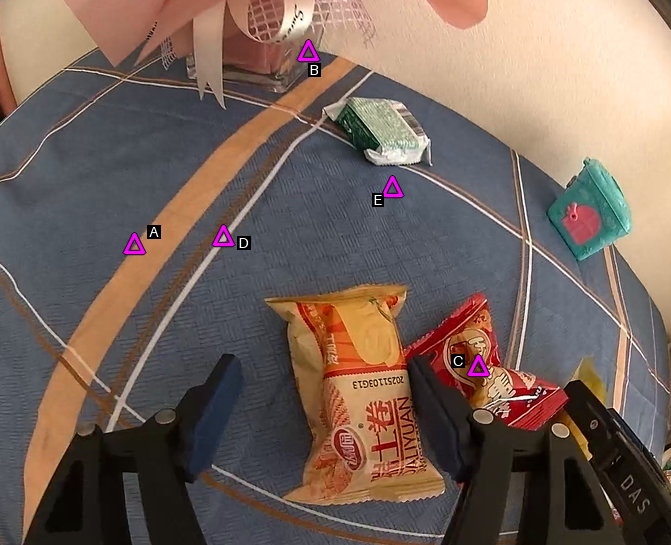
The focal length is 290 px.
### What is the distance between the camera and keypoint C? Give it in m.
0.109

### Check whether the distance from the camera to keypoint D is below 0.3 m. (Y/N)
Y

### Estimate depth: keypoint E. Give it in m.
0.190

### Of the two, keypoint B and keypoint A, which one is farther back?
keypoint B

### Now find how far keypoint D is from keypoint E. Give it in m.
0.116

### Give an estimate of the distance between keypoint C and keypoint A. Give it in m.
0.184

